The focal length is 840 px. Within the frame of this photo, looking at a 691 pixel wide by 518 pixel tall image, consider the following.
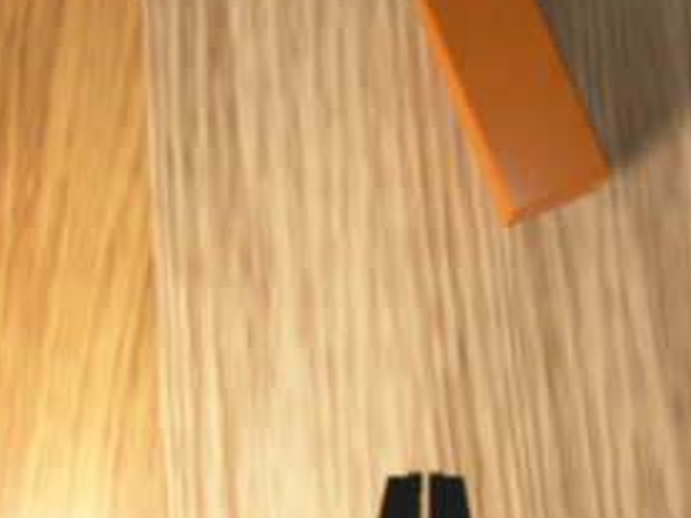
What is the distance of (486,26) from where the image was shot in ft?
1.224

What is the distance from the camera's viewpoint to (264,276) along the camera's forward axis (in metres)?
0.433

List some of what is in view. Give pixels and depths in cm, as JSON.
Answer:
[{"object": "block", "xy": [509, 81], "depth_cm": 37.0}]

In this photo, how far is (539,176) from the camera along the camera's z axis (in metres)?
0.365

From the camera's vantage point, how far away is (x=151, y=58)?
1.478 ft

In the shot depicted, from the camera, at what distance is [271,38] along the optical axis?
17.45 inches

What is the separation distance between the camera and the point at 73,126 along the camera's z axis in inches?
17.86

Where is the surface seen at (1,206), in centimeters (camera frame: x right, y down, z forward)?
(-17.5, -2.8, 45.5)

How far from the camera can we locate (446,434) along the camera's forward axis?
1.362 ft

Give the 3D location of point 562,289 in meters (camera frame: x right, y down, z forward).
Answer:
(0.109, 0.015, 0.413)

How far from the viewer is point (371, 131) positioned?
432mm
